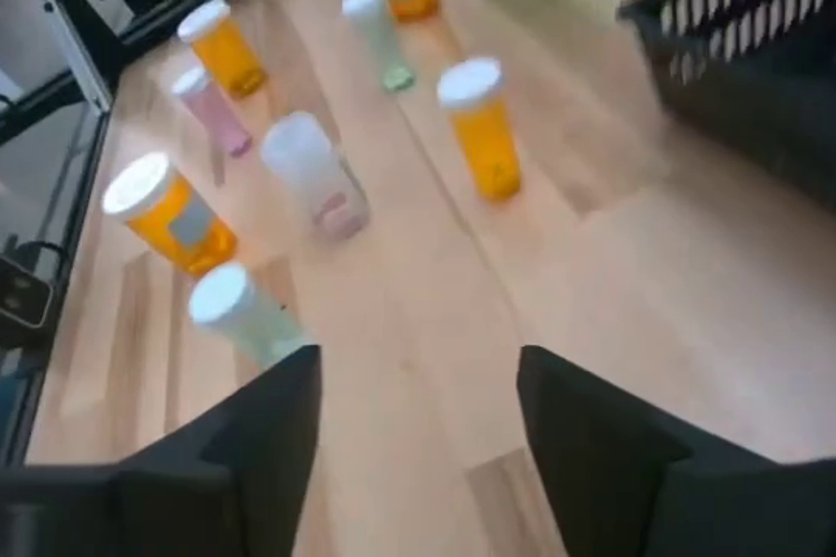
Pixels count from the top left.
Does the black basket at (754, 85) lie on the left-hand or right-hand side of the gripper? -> Right, as far as I can tell.
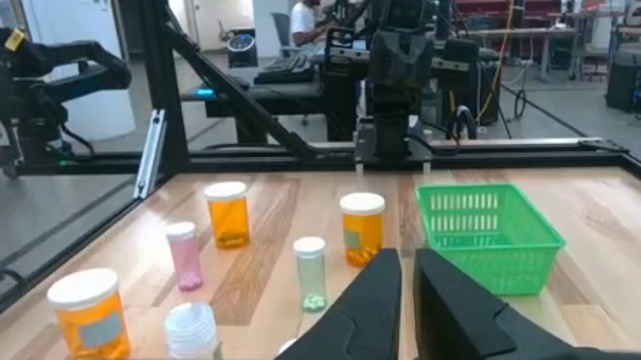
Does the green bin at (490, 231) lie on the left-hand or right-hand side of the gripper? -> Right, as far as I can tell.
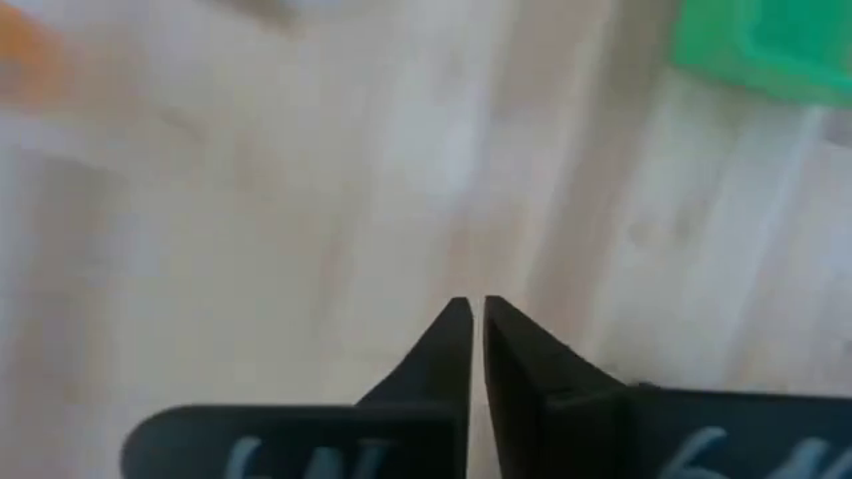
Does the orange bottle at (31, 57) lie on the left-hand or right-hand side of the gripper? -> Left, as far as I can tell.
